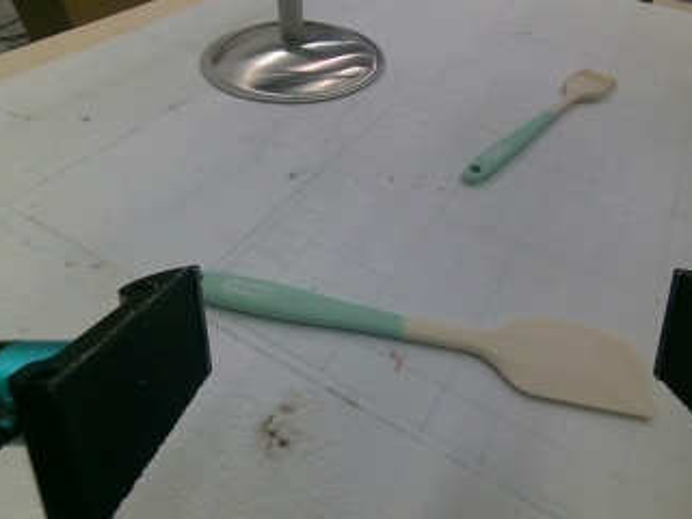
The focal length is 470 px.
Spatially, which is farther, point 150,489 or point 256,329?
point 256,329

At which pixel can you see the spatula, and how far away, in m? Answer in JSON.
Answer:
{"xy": [446, 334], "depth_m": 0.206}

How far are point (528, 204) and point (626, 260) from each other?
6.1 cm

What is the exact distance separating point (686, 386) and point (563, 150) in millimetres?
271

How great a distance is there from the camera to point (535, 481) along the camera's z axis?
0.16 m

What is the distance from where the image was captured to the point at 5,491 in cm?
16.5

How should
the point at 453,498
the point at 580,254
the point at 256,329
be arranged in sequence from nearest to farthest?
the point at 453,498
the point at 256,329
the point at 580,254

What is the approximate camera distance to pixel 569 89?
355mm

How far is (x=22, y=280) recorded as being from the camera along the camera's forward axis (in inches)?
9.09

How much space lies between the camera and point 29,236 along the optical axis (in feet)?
0.82

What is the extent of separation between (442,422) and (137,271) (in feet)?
0.52

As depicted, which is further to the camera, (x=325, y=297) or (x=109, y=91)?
(x=109, y=91)

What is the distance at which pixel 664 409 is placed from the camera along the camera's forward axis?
7.14 inches

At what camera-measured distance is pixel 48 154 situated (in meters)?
0.30

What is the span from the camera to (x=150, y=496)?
164 millimetres

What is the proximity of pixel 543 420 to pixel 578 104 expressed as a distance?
0.27 m

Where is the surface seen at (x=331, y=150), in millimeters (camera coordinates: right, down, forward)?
(-8, -70, 305)

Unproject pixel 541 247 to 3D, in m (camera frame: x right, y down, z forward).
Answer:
(0.106, -0.006, 0.245)
